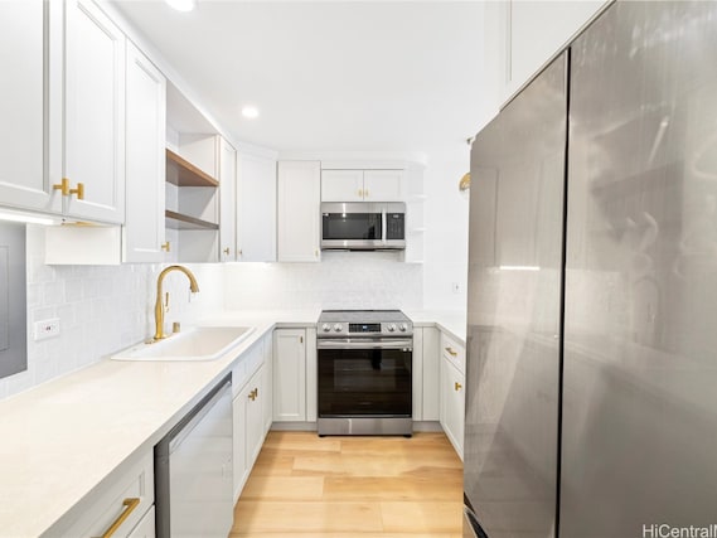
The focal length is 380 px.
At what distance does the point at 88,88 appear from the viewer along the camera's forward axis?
1230 millimetres

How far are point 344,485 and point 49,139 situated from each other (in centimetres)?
229

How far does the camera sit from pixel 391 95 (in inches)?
86.4

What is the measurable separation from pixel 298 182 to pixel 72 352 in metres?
2.25

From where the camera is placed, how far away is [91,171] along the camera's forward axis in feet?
4.06

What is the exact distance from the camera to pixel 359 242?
131 inches

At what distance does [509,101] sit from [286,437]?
2.84 meters

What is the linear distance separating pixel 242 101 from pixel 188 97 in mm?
333

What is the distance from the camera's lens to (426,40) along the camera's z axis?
1.66 m

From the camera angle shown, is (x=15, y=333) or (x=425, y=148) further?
(x=425, y=148)

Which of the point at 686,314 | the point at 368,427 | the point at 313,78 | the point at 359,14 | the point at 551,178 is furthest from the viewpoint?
the point at 368,427

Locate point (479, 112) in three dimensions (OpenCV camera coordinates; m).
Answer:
(0.78, -1.02, 2.49)

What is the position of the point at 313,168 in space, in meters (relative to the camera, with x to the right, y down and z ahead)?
(-0.41, -0.90, 3.36)

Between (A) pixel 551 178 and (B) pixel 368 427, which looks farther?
(B) pixel 368 427

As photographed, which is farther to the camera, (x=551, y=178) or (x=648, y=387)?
(x=551, y=178)

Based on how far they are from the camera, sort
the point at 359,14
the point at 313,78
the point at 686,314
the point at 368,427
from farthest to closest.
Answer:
the point at 368,427 → the point at 313,78 → the point at 359,14 → the point at 686,314

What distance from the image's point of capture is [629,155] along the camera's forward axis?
48 centimetres

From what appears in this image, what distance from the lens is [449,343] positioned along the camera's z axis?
9.03 ft

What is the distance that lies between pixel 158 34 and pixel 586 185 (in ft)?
5.93

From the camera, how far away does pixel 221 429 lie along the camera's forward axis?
1603 mm

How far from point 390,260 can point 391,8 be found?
241cm

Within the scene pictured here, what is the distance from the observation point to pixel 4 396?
1.21m

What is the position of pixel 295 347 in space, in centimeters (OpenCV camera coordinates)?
(-52, 63, 303)
